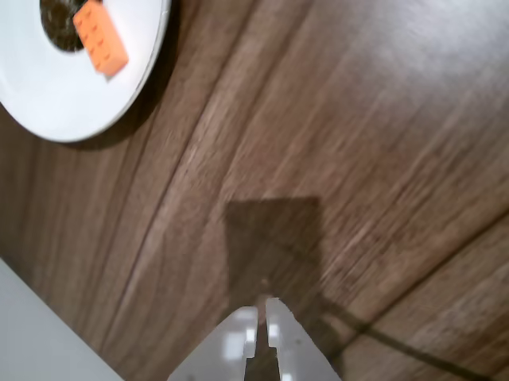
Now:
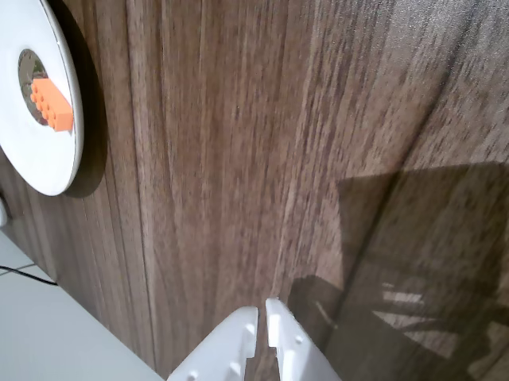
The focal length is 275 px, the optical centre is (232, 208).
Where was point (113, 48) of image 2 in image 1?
[217, 21]
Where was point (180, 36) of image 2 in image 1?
[312, 52]
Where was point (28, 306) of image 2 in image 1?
out of view
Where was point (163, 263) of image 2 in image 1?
[171, 250]
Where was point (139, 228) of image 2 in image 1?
[154, 208]
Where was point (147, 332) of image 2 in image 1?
[107, 313]
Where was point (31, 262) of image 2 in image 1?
out of view
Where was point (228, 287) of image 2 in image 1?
[248, 292]
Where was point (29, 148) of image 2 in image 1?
[22, 69]
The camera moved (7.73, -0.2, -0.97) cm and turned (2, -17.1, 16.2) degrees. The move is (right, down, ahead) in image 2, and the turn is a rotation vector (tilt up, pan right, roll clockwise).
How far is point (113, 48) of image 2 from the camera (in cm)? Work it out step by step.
Same point in image 1: (217, 21)
Lens distortion: small
With the camera's turn undone = (217, 21) rotated by (-2, 17.1, -16.2) degrees = (249, 34)
Shift in x = 249 - 113 = 136 px
Pixels from centre = 249 - 232 = 17 px
Depth = (focal length * move right - pixels from centre * move ahead) / shift = (275 * 7.73 - 17 * (-0.97)) / 136 = (2125.75 - (-16.49)) / 136 = 2142.24 / 136 = 15.8 cm
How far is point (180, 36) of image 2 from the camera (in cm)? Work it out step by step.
Same point in image 1: (312, 52)
Lens distortion: small
With the camera's turn undone = (312, 52) rotated by (-2, 17.1, -16.2) degrees = (355, 18)
Shift in x = 355 - 180 = 175 px
Pixels from centre = 355 - 232 = 123 px
Depth = (focal length * move right - pixels from centre * move ahead) / shift = (275 * 7.73 - 123 * (-0.97)) / 175 = (2125.75 - (-119.31)) / 175 = 2245.06 / 175 = 12.8 cm
